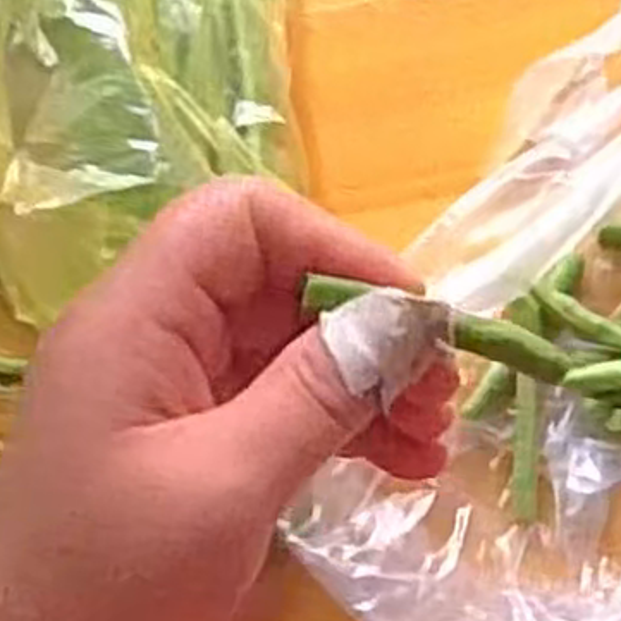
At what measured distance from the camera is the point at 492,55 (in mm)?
460

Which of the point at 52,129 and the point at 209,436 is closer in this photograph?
the point at 209,436

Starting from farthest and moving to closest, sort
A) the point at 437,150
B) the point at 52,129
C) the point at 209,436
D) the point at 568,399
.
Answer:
the point at 437,150, the point at 568,399, the point at 52,129, the point at 209,436

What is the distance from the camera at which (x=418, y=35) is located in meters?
0.467

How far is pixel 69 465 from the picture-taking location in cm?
23.7

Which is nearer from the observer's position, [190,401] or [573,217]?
[190,401]

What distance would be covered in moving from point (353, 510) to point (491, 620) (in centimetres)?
5.9

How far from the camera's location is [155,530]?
234 millimetres

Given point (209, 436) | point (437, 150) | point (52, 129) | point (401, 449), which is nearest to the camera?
point (209, 436)

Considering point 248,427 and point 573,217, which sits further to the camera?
point 573,217

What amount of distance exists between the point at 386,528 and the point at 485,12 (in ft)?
0.667

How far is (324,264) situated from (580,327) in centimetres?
17.2

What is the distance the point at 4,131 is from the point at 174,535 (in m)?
0.166

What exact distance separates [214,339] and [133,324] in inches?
0.77

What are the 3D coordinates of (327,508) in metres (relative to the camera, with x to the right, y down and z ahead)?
(0.006, 0.066, 0.398)

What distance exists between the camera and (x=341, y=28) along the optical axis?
470mm

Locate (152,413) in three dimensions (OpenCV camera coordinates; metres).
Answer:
(-0.031, 0.021, 0.244)

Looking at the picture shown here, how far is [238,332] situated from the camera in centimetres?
27.8

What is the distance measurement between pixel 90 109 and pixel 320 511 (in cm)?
14.4

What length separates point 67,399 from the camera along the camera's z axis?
0.242 m

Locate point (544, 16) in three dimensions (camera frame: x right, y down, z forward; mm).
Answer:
(89, -111, 460)

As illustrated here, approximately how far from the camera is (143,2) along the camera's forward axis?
399 mm

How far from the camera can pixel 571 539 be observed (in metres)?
0.399
